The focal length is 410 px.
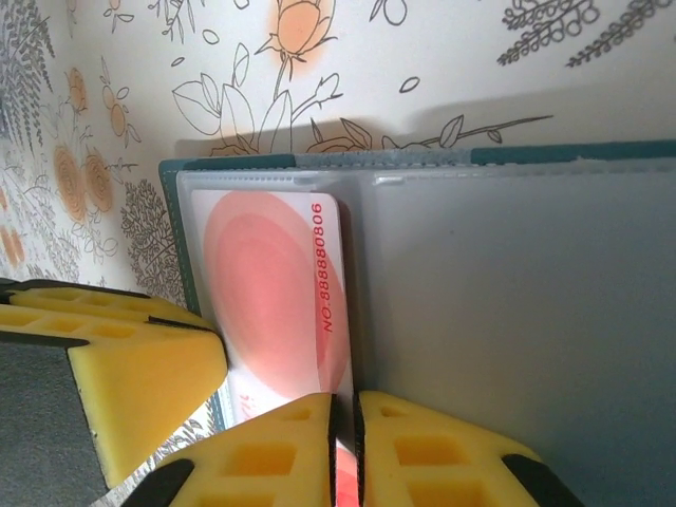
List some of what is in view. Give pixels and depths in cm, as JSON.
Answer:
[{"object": "red-and-white credit card", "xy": [269, 285], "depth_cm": 10.9}]

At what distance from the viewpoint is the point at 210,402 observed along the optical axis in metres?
0.16

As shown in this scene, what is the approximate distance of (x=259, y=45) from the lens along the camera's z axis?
0.10 metres

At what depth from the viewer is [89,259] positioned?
22.4cm

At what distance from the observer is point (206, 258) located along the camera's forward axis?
12.9 cm

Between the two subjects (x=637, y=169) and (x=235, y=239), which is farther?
(x=235, y=239)

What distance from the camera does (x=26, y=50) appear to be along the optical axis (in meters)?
0.21

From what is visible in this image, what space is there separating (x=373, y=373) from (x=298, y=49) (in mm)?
77

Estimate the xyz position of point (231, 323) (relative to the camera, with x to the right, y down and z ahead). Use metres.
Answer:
(-0.033, 0.022, 0.126)

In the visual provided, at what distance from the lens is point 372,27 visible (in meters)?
0.08

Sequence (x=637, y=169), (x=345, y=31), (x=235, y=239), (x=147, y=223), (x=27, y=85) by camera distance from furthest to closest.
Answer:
(x=27, y=85) > (x=147, y=223) > (x=235, y=239) > (x=345, y=31) > (x=637, y=169)

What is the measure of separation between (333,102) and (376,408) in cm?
6.4

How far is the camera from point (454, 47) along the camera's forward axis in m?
0.07

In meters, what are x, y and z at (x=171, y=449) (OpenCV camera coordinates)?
(-0.087, 0.101, 0.209)

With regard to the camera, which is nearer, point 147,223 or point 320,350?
point 320,350

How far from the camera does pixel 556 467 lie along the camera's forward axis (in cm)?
7.4

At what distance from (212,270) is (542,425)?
9.6 cm
